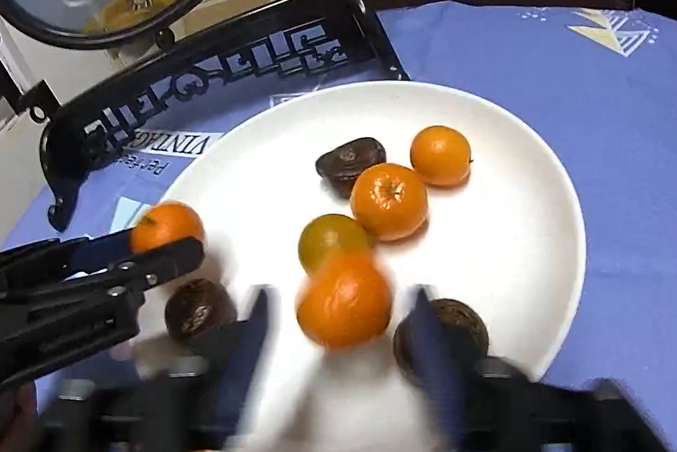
For a 2 cm opening, is the orange at [439, 151] narrow enough? Answer yes or no.
no

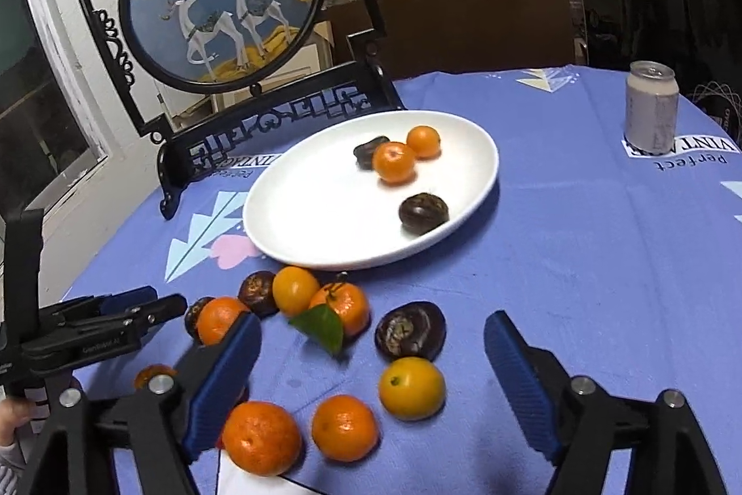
For a 3.9 cm opening, is the leaf at [319, 323] narrow enough? Answer yes or no.
yes

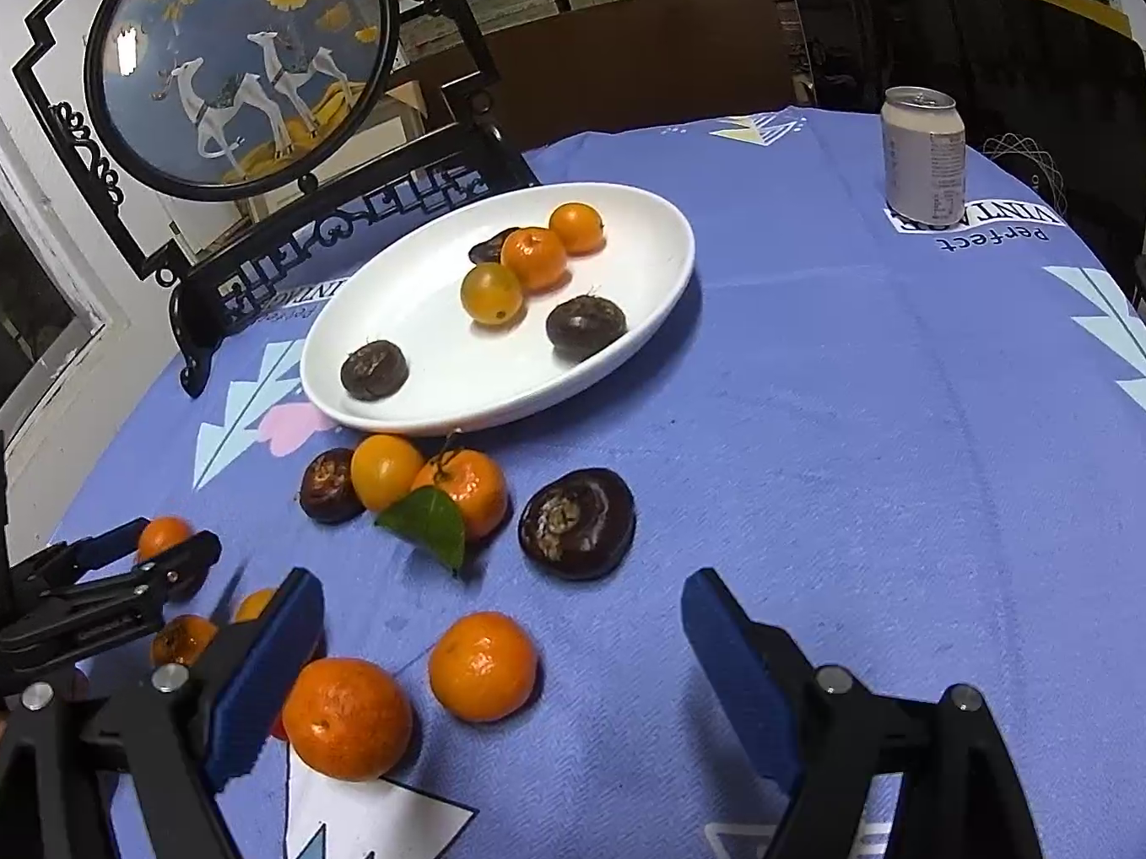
For a 2 cm opening, is the dark fruit at [577, 526] narrow enough? Answer yes or no.
no

